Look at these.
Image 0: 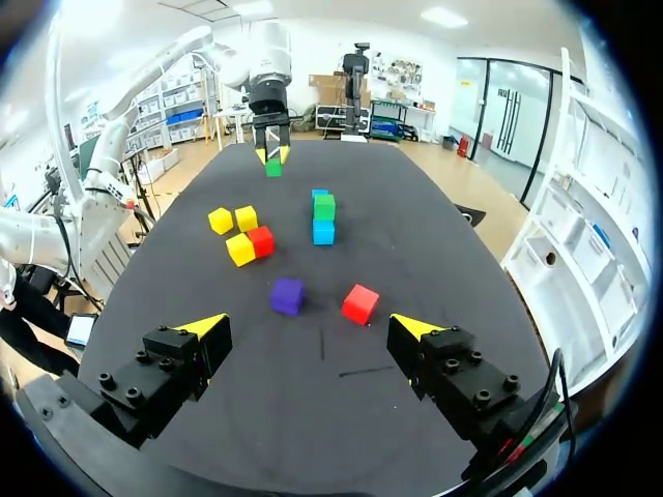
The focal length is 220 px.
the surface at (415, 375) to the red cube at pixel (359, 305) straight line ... 5.8 inches
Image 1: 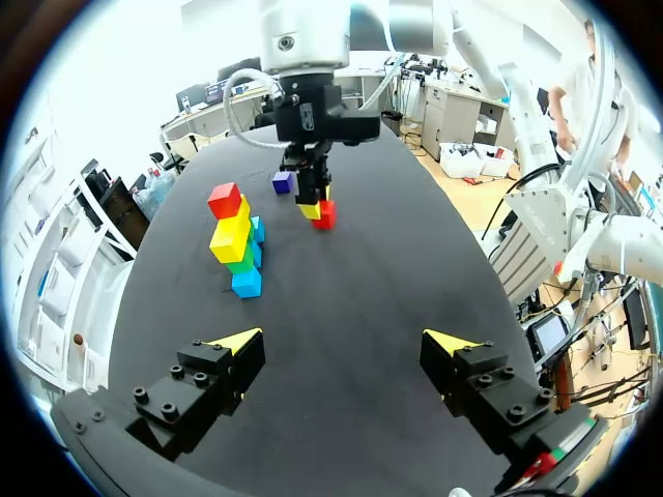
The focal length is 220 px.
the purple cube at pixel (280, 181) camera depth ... 15.0 inches
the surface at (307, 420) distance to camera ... 7.1 inches
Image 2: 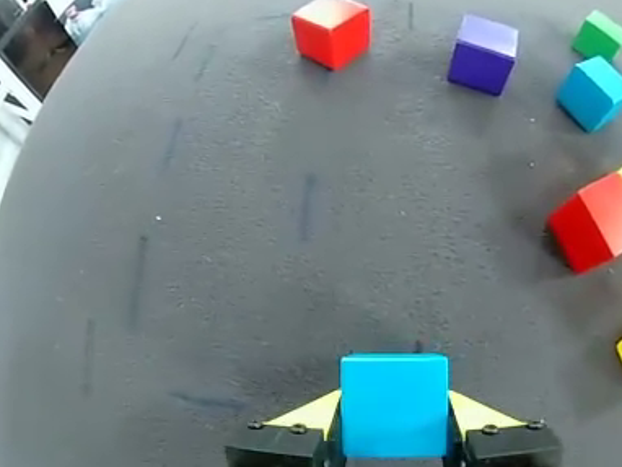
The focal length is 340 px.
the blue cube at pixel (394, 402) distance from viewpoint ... 3.6 inches
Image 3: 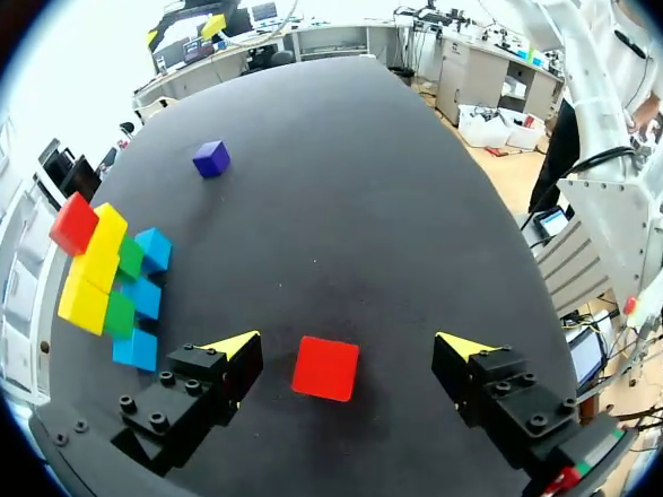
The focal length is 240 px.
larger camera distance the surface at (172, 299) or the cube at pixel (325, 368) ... the surface at (172, 299)
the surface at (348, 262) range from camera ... 6.9 inches
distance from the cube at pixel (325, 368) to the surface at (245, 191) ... 7.5 inches
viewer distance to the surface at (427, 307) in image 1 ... 9.9 inches
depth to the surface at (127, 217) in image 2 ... 6.6 inches
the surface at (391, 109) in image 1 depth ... 91.0 inches
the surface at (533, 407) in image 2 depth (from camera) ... 4.0 inches
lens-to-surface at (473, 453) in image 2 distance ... 2.4 inches
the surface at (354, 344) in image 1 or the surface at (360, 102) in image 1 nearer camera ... the surface at (354, 344) in image 1
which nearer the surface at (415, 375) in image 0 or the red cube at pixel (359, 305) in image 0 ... the surface at (415, 375) in image 0
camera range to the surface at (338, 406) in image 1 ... 7.4 inches
